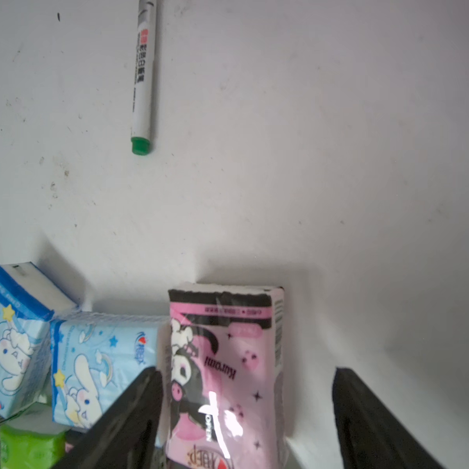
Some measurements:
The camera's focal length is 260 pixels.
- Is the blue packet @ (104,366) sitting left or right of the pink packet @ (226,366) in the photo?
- left
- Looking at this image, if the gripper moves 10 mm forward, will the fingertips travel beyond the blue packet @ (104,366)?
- no
